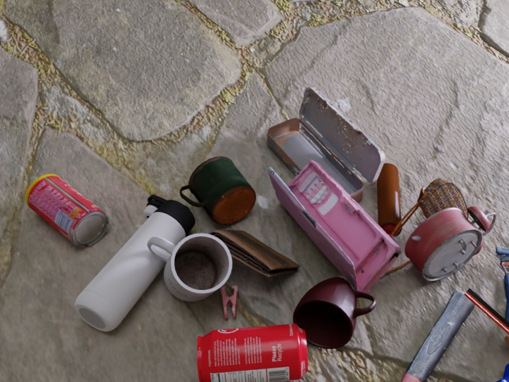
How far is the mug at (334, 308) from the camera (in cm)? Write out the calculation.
Edge pixels: (352, 286), (308, 343)
Real size ≈ 10.1 cm
Size in pixels = √((352 - 308)² + (343 - 286)²) = 72 px
Focal length ≈ 650 px
Depth = focal length × real size / size in pixels = 650 × 10.1 / 72 = 91.2 cm
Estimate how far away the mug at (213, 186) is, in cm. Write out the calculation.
Edge pixels: (193, 171), (249, 214)
Real size ≈ 11.3 cm
Size in pixels = √((249 - 193)² + (214 - 171)²) = 71 px
Depth = focal length × real size / size in pixels = 650 × 11.3 / 71 = 103.5 cm
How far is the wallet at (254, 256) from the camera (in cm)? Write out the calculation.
Edge pixels: (216, 229), (287, 273)
Real size ≈ 12.6 cm
Size in pixels = √((287 - 216)² + (273 - 229)²) = 84 px
Depth = focal length × real size / size in pixels = 650 × 12.6 / 84 = 97.5 cm
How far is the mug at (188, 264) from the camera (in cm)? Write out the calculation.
Edge pixels: (148, 248), (228, 248)
Real size ≈ 11.4 cm
Size in pixels = 228 - 148 = 80 px
Depth = focal length × real size / size in pixels = 650 × 11.4 / 80 = 92.6 cm
